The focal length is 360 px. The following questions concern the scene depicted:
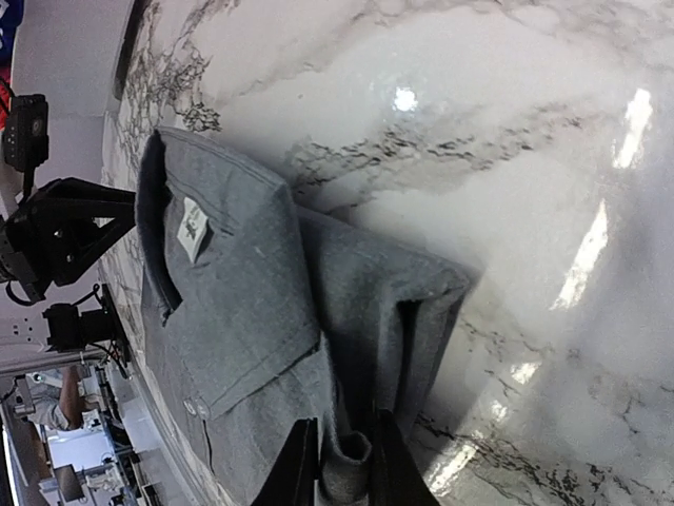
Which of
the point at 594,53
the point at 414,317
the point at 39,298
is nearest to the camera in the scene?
the point at 594,53

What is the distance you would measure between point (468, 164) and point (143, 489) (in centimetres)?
103.8

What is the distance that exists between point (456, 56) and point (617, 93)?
0.050 metres

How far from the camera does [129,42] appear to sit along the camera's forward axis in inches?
16.63

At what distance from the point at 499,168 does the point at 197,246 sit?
0.125 meters

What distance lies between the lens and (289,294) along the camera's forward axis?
0.109 meters

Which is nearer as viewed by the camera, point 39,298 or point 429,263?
point 429,263

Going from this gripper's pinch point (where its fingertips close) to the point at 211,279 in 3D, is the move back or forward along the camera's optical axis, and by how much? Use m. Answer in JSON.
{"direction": "forward", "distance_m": 0.033}

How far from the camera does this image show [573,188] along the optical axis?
77 millimetres

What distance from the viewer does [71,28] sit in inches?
12.24

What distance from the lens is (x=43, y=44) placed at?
0.978ft

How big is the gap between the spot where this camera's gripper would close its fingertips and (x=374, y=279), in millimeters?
46

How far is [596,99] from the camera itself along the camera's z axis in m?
0.068

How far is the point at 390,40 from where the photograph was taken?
11.2 centimetres

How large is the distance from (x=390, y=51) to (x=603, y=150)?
0.078 m

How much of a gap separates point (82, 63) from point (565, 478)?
1.900ft

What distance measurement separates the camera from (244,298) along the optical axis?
11.9cm

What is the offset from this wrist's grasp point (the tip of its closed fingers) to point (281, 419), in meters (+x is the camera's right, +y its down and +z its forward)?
(-0.019, 0.013, 0.036)

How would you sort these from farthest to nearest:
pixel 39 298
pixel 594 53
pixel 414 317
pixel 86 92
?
pixel 86 92 > pixel 39 298 > pixel 414 317 > pixel 594 53

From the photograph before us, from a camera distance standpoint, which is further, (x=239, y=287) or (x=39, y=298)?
(x=39, y=298)

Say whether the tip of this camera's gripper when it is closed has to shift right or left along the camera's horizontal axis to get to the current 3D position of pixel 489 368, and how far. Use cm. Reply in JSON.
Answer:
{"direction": "right", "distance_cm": 4.7}

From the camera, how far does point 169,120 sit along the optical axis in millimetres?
279

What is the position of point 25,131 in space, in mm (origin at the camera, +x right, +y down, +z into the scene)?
(-212, -84, 183)

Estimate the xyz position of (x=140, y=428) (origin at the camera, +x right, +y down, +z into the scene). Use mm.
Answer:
(-385, 364, 615)

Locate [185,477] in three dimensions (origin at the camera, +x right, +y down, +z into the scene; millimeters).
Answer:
(-190, 300, 393)

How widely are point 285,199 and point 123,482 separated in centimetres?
357.4

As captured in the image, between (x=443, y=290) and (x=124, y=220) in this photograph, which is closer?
(x=443, y=290)
